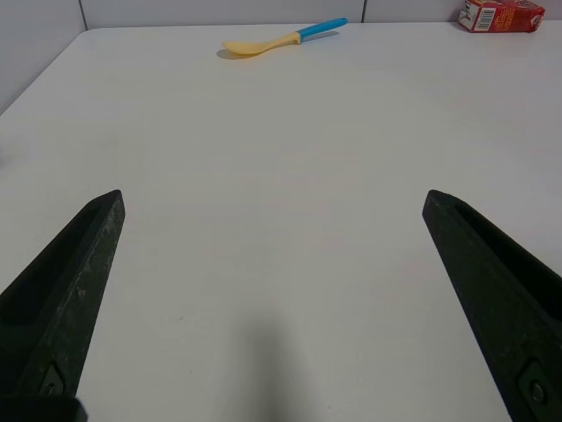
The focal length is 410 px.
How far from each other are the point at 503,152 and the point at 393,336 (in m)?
0.225

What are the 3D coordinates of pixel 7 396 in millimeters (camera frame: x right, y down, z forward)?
(-45, 30, 63)

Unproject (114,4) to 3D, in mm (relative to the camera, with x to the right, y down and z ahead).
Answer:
(-254, -315, 596)

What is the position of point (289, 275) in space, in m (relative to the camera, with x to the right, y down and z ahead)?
(0.005, 0.041, 0.266)

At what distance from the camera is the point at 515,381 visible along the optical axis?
0.320 ft

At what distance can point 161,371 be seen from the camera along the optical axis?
8.52 inches

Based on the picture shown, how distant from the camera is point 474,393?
0.729ft

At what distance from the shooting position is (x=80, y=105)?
42.2cm

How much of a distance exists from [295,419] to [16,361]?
16.5 cm

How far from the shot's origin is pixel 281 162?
0.355 metres

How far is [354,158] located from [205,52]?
29.1 cm

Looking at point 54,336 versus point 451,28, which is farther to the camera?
point 451,28

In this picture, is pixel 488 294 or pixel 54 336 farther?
pixel 488 294

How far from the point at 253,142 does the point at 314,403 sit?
23.2 centimetres

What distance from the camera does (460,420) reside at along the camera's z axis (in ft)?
0.697

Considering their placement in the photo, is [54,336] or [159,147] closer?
[54,336]

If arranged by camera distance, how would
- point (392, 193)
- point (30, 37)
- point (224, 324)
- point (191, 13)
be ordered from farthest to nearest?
point (191, 13), point (30, 37), point (392, 193), point (224, 324)

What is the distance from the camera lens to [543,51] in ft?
1.850

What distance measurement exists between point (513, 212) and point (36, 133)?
1.379 ft

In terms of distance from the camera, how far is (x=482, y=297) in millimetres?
108

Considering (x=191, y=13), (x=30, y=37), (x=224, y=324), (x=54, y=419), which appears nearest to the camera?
(x=54, y=419)

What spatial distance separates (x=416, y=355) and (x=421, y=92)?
1.043ft

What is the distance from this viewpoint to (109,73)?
0.484m
